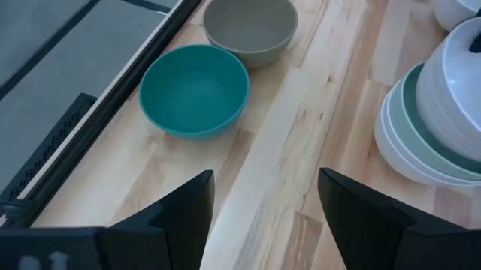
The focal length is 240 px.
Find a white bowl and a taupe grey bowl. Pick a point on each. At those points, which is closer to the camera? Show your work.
White bowl: at (448, 94), depth: about 21.5 cm
Taupe grey bowl: at (249, 25), depth: about 43.3 cm
Compare the depths: 21.5 < 43.3
Answer: white bowl
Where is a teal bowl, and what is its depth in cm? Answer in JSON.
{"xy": [194, 82], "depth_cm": 39.2}
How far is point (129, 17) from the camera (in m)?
1.72
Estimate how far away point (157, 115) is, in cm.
34.5
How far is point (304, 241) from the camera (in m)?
0.31
